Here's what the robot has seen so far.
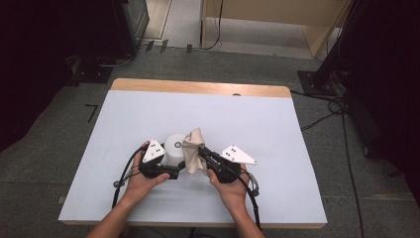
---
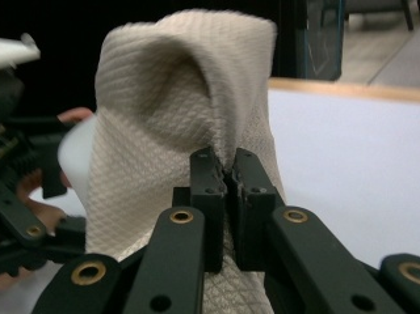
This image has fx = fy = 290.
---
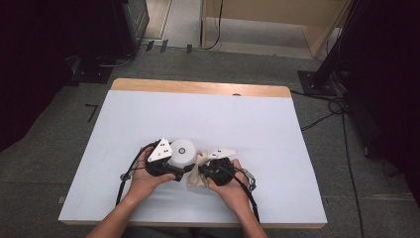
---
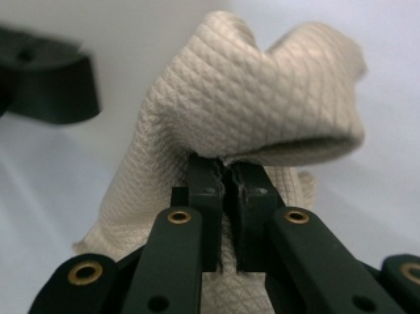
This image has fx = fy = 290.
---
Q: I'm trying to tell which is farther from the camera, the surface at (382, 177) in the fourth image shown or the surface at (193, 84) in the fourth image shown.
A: The surface at (382, 177) in the fourth image shown, it's more distant.
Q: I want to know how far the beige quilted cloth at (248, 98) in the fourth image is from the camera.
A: Depth: 0.077 m.
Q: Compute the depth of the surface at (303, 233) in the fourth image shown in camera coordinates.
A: Looks like 0.066 m.
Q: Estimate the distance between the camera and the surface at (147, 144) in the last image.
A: Somewhere near 0.090 m.
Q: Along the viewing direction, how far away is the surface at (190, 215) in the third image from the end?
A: The depth is 0.072 m.
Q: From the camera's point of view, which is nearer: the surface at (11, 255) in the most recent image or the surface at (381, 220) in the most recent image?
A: The surface at (381, 220) in the most recent image is nearer.
